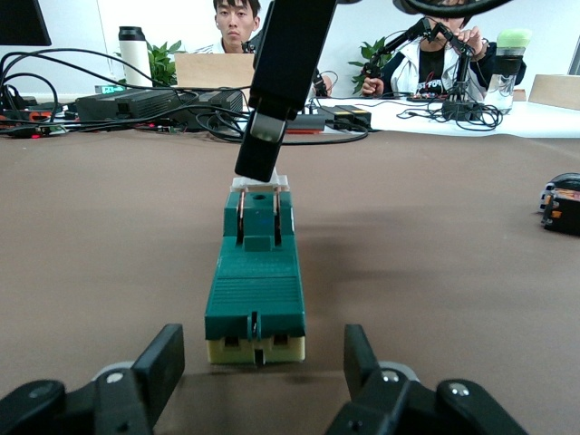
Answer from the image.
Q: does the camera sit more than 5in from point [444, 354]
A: yes
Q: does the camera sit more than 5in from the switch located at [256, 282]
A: yes
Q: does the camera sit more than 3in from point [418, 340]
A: yes
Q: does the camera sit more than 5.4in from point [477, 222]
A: yes
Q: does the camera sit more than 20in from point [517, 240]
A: no
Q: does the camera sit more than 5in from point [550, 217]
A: yes
